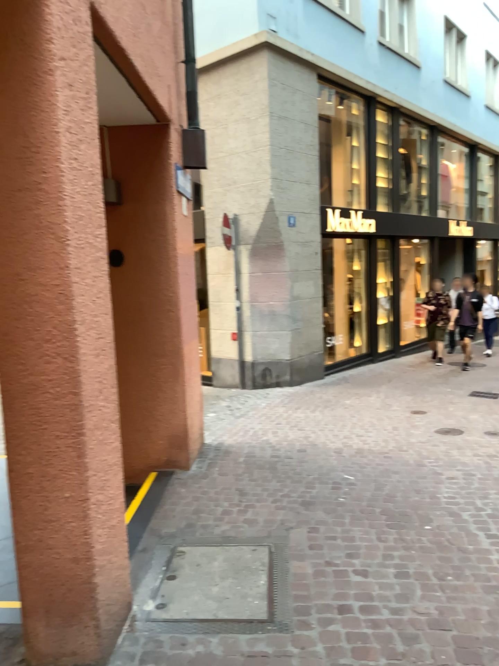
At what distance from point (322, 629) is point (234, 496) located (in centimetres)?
160

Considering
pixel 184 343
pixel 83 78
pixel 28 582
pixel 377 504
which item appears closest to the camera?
pixel 83 78

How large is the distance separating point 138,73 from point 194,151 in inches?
73.0

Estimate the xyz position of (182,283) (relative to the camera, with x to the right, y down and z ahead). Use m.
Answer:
(-0.55, -0.35, 4.60)

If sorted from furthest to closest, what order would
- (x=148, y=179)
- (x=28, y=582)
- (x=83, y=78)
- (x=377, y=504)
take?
(x=148, y=179) > (x=377, y=504) > (x=28, y=582) > (x=83, y=78)

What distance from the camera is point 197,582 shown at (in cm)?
273

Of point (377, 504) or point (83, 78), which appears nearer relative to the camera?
point (83, 78)

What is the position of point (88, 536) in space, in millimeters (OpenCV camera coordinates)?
(-604, 793, 2090)

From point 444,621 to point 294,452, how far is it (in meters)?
2.55

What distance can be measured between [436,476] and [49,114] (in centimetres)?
367

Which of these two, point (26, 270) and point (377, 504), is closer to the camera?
point (26, 270)

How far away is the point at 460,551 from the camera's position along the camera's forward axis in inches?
118

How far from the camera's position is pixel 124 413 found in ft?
14.4

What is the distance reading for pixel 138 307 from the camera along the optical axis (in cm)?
433

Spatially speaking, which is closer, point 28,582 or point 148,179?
point 28,582

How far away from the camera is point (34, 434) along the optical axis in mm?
2006

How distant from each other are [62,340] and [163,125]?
270cm

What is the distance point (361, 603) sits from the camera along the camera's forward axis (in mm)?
2510

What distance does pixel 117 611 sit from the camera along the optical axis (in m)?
2.22

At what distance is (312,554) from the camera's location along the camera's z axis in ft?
9.88

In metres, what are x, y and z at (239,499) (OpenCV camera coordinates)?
(-0.06, 1.20, 3.83)

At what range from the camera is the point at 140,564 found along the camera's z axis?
115 inches

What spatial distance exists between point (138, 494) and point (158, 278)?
1.67 metres
